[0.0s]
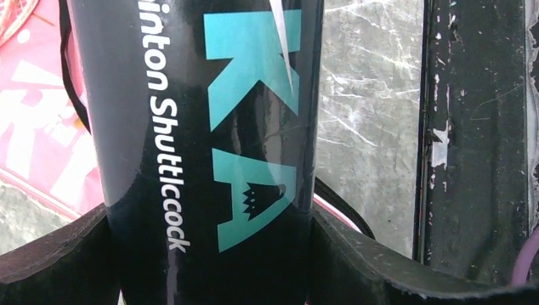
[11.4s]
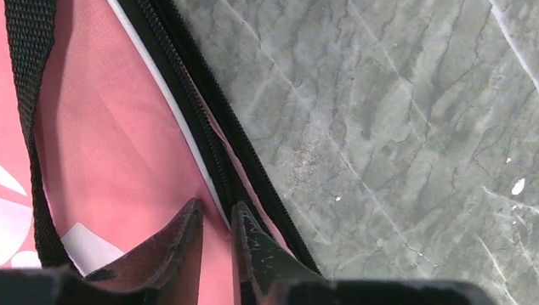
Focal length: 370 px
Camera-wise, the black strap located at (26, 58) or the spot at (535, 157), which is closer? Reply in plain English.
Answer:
I'd say the black strap located at (26, 58).
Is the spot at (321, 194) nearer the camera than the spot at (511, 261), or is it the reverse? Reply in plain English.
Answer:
It looks like the spot at (321, 194) is nearer.
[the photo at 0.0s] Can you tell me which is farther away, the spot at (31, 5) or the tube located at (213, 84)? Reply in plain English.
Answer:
I think the spot at (31, 5).
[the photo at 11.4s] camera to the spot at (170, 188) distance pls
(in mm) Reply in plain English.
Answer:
The camera is 144 millimetres from the spot at (170, 188).
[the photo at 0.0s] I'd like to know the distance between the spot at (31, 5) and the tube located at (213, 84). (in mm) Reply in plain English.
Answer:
roughly 412 millimetres
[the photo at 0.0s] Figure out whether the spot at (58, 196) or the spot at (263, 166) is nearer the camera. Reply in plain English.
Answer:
The spot at (263, 166).
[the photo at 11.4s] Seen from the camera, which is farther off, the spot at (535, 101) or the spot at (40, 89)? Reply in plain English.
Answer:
Farther: the spot at (535, 101)
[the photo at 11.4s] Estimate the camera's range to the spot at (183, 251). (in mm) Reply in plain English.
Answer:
Its depth is about 89 millimetres.
